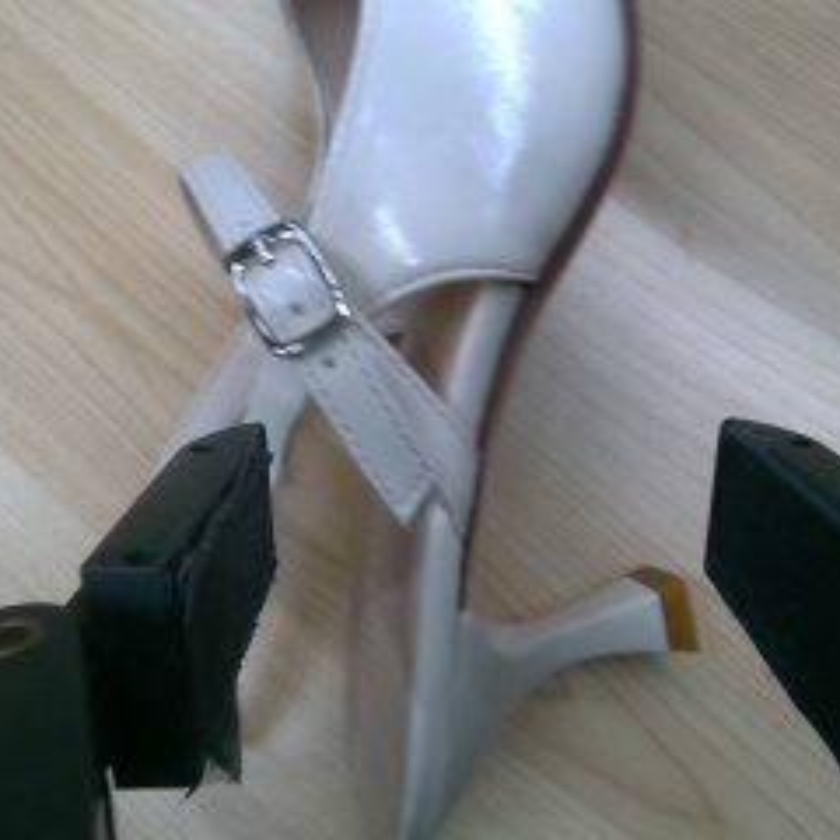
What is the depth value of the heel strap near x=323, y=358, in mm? 101 mm.
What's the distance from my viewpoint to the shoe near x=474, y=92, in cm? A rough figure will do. 11 cm.
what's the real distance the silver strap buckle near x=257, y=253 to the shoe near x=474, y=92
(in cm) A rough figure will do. 4 cm.
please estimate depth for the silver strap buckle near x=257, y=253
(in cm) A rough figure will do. 10 cm.
